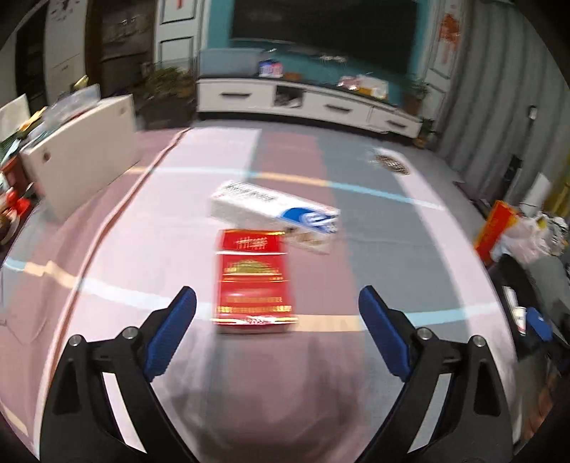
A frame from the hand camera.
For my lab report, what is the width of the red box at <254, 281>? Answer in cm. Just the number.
5.5
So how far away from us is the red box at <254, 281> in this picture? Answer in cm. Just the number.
16.1
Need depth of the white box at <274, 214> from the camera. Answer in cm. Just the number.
21.7
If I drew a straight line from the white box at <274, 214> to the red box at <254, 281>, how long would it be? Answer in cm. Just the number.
7.9
